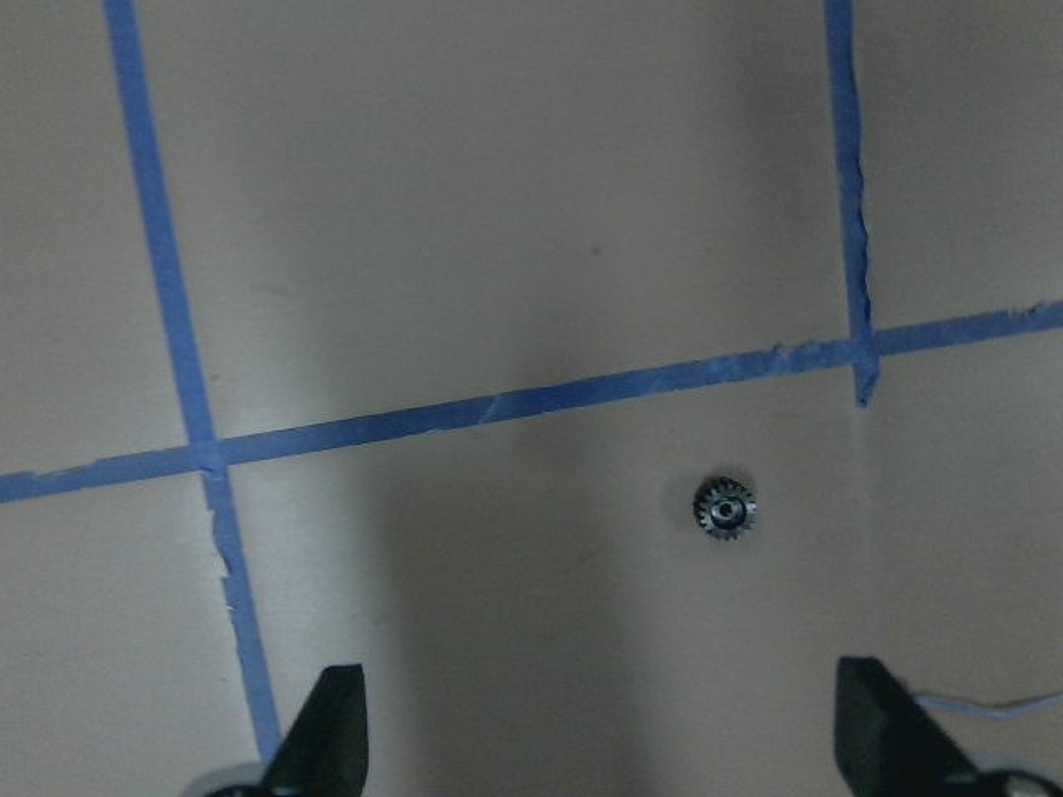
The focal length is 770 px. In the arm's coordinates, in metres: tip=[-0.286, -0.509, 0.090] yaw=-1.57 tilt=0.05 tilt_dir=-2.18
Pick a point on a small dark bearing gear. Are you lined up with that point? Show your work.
Small dark bearing gear: at (724, 507)
Where the gripper would land: (556, 506)
Gap right in the picture ≈ 0.062 m
Gap up in the picture ≈ -0.001 m
Picture right, in the arm's axes = (cos(yaw), sin(yaw)) = (cos(-1.57), sin(-1.57)) = (0.001, -1.000)
Picture up, in the arm's axes = (-sin(yaw), cos(yaw)) = (1.000, 0.001)
Move = gap right * picture right + gap up * picture up = 0.062 * (0.001, -1.000) + (-0.001) * (1.000, 0.001) = (-0.001, -0.062) m
Target = tip + move = (-0.286, -0.509) + (-0.001, -0.062) = (-0.287, -0.571) m
Length of the move = sqrt((-0.001)^2 + (-0.062)^2) = 0.062 m
Lined up (within 0.02 m)? 0.062 >= 0.02, so no
